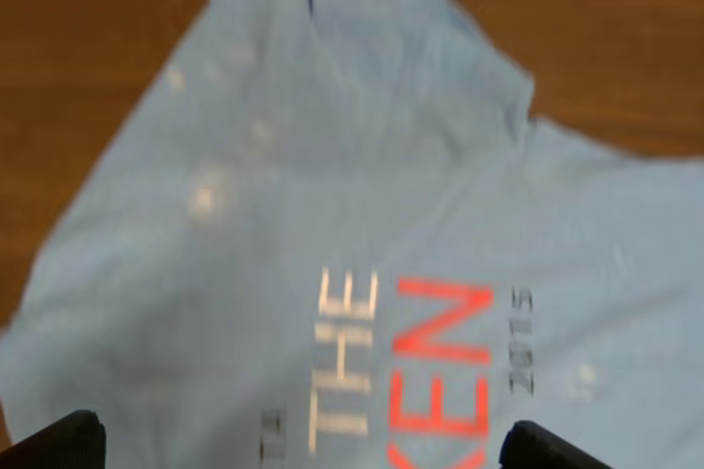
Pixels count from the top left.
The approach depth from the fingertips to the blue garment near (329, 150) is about 8.4 in.
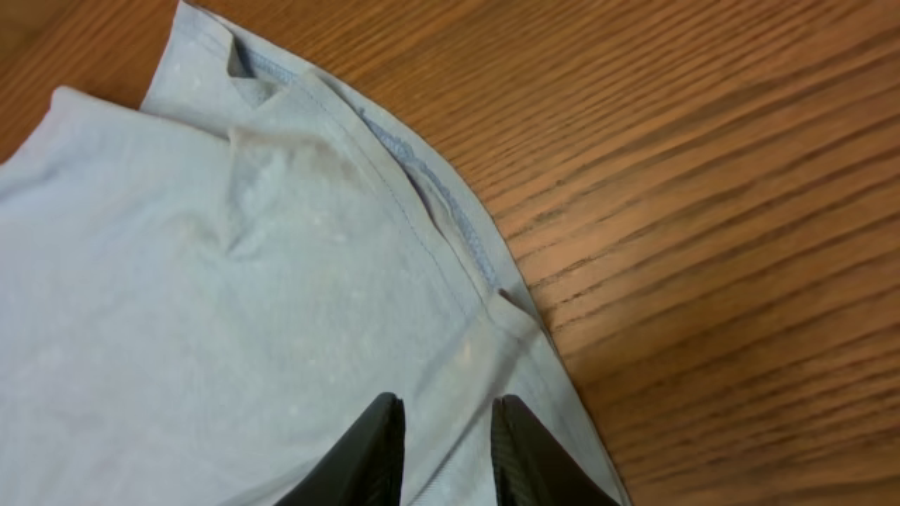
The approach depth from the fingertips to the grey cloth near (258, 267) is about 5.1 in.
